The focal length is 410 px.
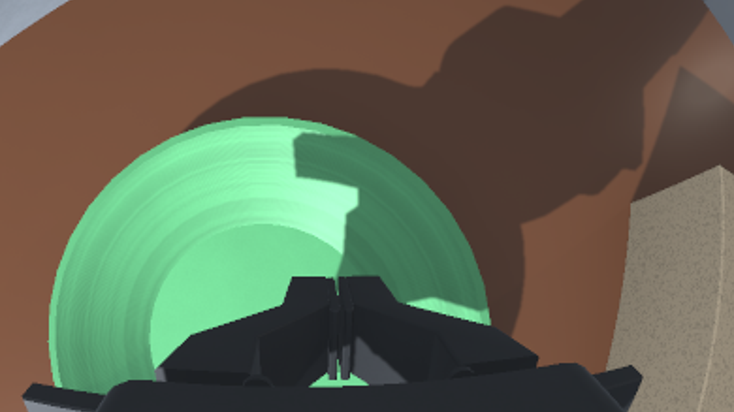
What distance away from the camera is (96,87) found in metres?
0.15

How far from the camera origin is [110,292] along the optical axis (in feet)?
0.39

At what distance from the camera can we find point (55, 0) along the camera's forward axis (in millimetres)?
914

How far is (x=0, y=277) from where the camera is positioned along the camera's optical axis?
12.3cm

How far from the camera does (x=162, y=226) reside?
127mm

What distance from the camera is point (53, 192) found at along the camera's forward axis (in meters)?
0.14

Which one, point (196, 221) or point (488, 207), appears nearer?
point (196, 221)

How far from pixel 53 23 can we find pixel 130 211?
13.3 cm

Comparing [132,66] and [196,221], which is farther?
[132,66]

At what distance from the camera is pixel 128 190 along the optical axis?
119mm

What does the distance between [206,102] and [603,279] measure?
178 millimetres

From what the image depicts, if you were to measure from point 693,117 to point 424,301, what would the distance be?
7.69 inches

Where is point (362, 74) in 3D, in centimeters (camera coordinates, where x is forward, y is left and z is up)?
(16.1, 0.1, 5.3)

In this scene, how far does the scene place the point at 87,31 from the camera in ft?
0.51

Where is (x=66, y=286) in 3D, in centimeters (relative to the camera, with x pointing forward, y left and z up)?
(10.8, 9.8, -2.7)

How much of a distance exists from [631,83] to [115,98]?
0.813ft
